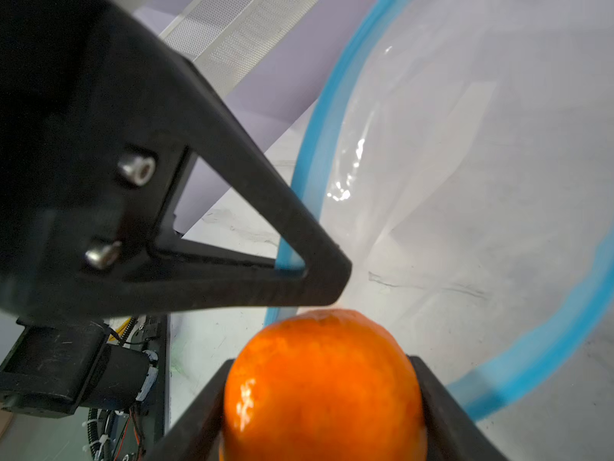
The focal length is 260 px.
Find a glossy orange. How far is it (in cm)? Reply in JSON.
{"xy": [323, 397], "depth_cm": 6.2}
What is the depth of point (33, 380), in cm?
23.5
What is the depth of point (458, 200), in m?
0.236
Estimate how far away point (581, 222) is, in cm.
17.7
